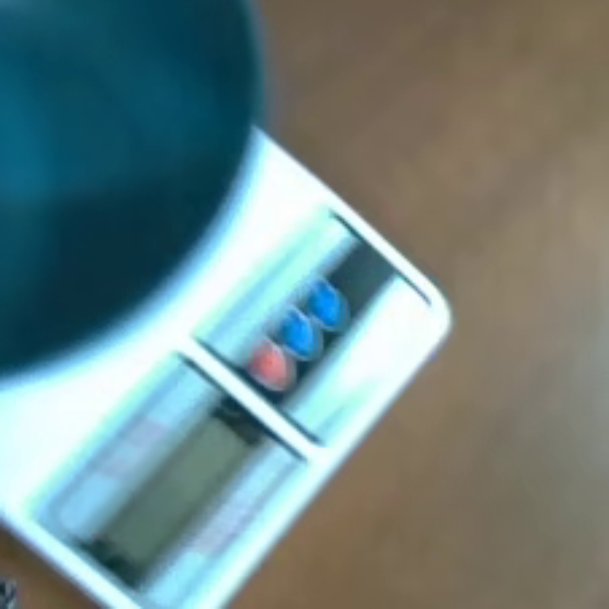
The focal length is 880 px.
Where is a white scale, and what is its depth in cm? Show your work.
Position in the image: (152, 451)
Edge pixels: (19, 536), (321, 185)
Span in the image = √((321 − 19)² + (536 − 185)²) = 463 px
True span ≈ 15.6 cm
Distance = focal length × true span / span in the image = 880 × 15.6 / 463 = 29.7 cm
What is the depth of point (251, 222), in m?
0.314
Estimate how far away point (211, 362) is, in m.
0.299
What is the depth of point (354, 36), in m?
0.372
